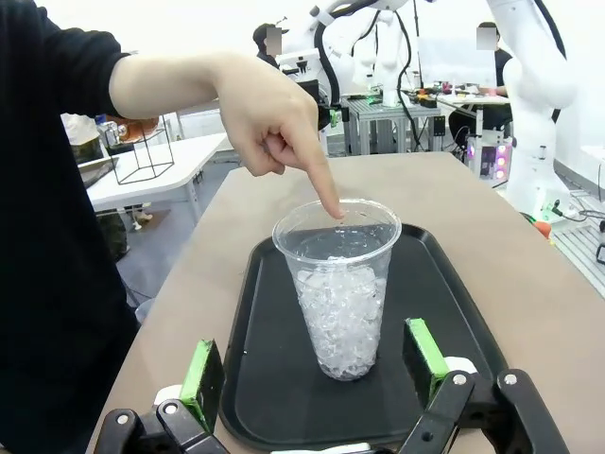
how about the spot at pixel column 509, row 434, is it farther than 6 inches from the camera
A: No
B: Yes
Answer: A: No
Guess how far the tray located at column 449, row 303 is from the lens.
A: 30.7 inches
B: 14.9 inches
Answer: B: 14.9 inches
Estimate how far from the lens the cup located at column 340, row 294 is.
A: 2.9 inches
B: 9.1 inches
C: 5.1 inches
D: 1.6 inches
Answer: B: 9.1 inches
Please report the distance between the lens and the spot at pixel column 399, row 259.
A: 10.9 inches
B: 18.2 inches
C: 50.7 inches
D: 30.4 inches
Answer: B: 18.2 inches
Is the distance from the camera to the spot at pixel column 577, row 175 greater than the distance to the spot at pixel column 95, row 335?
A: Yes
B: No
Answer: A: Yes
